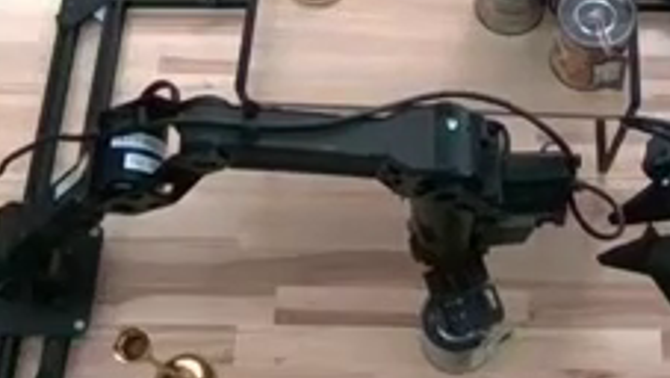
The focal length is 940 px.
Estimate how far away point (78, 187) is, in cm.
79.3
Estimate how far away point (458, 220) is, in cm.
81.4
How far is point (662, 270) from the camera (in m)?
0.749
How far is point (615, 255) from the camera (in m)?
0.835
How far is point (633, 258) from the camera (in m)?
0.827
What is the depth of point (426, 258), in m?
0.873
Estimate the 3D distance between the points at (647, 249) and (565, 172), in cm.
9.2
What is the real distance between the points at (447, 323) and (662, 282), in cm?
20.0
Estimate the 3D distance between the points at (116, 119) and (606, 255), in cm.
43.3
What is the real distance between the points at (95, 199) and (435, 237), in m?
0.287
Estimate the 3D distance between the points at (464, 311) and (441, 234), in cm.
7.5
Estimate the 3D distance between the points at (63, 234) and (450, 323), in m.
0.357
